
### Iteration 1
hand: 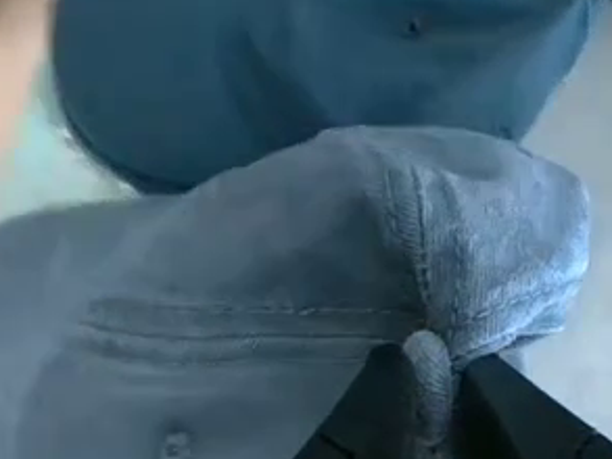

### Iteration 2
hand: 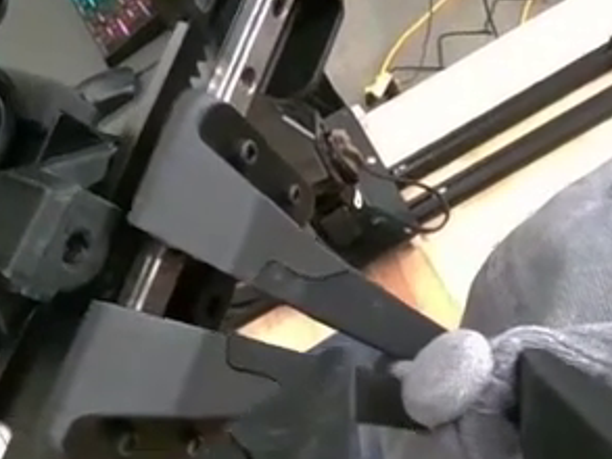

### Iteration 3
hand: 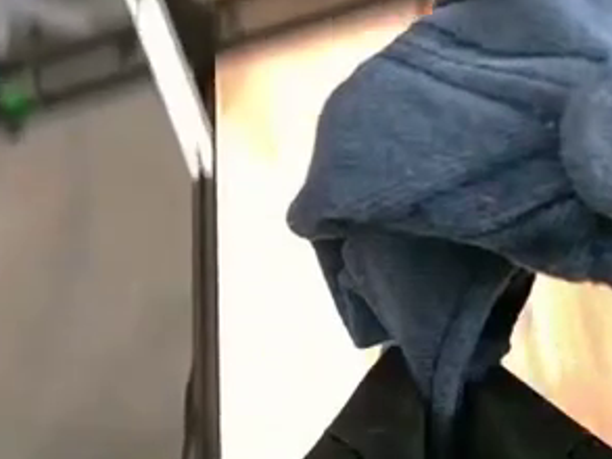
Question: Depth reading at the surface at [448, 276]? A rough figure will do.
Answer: 83 mm

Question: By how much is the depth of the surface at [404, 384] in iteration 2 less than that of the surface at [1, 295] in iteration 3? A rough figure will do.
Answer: 1706 mm

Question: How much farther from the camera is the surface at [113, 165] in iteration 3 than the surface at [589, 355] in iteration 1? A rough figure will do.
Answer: 286 mm

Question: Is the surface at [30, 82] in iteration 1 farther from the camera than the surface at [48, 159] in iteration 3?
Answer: no

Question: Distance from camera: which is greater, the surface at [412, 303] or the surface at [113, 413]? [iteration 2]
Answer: the surface at [412, 303]

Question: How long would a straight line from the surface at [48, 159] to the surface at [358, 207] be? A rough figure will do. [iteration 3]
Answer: 2038 mm

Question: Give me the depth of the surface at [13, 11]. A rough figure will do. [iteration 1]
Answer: 499 mm

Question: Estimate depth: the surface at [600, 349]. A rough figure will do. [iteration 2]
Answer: 116 mm

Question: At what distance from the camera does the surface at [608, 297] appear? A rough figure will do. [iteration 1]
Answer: 1673 mm

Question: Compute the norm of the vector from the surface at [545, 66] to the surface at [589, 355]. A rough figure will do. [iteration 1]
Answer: 1532 mm

